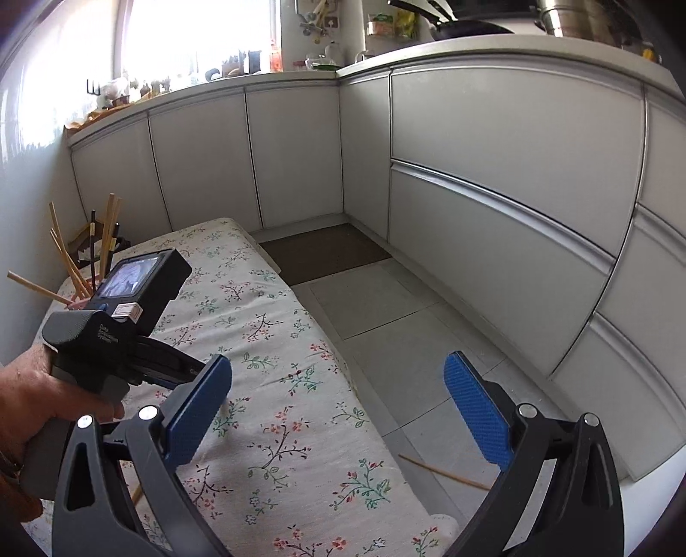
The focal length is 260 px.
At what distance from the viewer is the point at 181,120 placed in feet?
2.403

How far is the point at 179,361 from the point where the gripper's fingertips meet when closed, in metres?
0.109

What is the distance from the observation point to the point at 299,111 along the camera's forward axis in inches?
36.02

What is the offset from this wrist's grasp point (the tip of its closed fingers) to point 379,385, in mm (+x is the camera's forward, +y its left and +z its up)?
(461, -97, -206)

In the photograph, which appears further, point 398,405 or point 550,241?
point 398,405

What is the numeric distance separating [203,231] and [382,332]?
55.3cm

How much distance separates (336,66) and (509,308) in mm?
1385

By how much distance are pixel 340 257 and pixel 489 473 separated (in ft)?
3.002

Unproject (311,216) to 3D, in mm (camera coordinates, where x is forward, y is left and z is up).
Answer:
(1218, 127, 319)

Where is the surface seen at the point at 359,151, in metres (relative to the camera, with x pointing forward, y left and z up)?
(0.958, -0.086, 0.527)

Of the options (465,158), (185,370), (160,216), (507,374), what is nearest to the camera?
(185,370)

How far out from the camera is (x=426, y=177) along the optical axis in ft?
2.224

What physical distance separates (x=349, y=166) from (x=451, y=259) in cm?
64.3

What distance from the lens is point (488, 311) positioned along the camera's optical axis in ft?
1.993

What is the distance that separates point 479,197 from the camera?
53.1cm

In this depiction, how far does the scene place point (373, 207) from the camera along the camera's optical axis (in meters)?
1.012

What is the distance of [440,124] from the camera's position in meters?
0.550

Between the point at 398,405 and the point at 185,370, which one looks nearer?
the point at 185,370

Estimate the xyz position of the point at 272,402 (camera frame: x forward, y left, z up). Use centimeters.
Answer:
(23.7, 6.5, -11.8)

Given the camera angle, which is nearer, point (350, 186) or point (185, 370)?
point (185, 370)

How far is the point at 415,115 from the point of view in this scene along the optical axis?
24.15 inches

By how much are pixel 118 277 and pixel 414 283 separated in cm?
87.9

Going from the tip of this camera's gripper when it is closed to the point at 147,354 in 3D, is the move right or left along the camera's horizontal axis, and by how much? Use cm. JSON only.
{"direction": "left", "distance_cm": 12.0}

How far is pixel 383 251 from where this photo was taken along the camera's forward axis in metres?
1.107

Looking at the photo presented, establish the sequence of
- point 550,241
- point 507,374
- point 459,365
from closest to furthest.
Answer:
1. point 459,365
2. point 550,241
3. point 507,374

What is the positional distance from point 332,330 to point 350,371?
15.0 cm

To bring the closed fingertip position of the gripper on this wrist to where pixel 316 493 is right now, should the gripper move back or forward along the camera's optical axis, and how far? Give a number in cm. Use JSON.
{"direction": "forward", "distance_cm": 3.2}
